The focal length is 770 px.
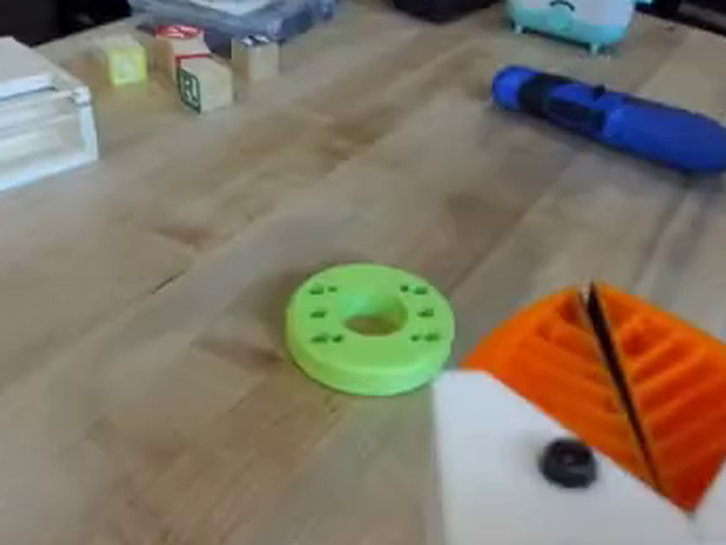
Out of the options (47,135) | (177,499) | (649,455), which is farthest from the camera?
(47,135)

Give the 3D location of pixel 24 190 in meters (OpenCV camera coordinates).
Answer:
(-0.216, -0.052, 0.502)

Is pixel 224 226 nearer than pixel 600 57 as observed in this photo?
Yes

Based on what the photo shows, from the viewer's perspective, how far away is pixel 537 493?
108 millimetres

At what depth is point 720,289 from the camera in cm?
47.7

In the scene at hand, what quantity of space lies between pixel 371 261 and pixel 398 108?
0.221 meters

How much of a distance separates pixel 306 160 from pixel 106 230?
154 mm

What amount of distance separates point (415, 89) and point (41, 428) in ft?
1.466

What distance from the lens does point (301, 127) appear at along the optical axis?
603 mm

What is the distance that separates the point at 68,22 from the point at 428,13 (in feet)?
7.613

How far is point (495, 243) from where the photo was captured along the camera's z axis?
50.0 cm

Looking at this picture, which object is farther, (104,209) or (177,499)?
(104,209)

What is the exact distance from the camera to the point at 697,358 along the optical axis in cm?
14.0

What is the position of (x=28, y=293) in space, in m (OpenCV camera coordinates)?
(-0.180, 0.011, 0.424)

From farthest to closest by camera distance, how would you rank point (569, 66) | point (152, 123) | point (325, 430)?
point (569, 66)
point (152, 123)
point (325, 430)

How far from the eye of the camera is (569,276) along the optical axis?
1.560 ft

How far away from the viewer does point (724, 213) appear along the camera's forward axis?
55.5 cm

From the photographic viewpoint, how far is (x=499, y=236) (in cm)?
50.5

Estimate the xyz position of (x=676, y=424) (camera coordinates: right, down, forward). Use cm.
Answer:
(5.4, 2.6, 12.8)

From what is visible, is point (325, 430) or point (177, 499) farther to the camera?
point (325, 430)

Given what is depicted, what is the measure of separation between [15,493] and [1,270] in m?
0.157

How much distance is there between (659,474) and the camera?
0.119 meters

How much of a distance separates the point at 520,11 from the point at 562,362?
29.00 inches
